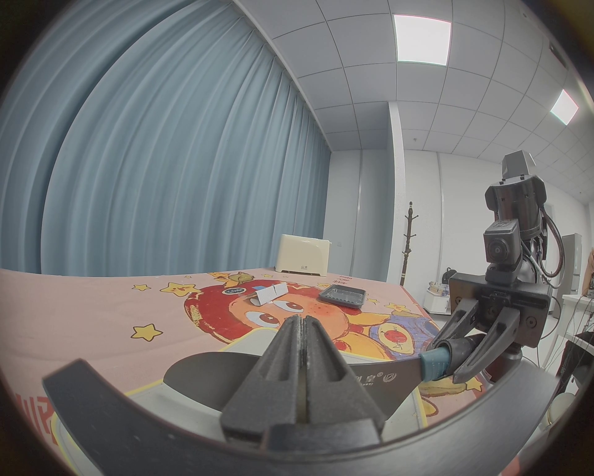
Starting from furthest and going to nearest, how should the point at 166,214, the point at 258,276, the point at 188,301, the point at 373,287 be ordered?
the point at 166,214
the point at 373,287
the point at 258,276
the point at 188,301

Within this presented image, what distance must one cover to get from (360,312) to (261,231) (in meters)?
1.194

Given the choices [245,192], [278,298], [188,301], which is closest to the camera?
[188,301]

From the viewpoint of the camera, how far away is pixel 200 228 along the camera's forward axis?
0.863 m

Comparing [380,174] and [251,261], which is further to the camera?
[380,174]

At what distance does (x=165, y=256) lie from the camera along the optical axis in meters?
0.688

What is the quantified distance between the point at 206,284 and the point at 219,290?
5.1 cm

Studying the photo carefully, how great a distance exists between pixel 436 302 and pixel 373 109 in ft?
9.360

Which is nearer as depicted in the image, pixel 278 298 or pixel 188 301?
pixel 188 301

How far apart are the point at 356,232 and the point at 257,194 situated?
2027mm

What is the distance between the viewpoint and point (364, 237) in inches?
105.92

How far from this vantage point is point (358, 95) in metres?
1.614

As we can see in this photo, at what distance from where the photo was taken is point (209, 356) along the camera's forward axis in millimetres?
83

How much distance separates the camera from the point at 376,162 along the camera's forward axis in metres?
2.703

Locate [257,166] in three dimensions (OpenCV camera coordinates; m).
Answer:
(-0.314, -0.576, 1.242)

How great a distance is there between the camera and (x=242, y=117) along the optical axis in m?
1.026

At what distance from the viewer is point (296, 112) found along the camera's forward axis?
1671 mm

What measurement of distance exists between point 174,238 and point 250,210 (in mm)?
633

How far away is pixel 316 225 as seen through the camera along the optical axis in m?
2.662

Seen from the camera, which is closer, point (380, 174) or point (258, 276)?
point (258, 276)

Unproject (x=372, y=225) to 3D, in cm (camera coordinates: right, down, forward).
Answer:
(133.5, -19.7, 264.4)

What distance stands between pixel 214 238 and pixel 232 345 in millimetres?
984

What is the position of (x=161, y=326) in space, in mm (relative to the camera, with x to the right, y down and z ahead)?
(-165, 110, 145)
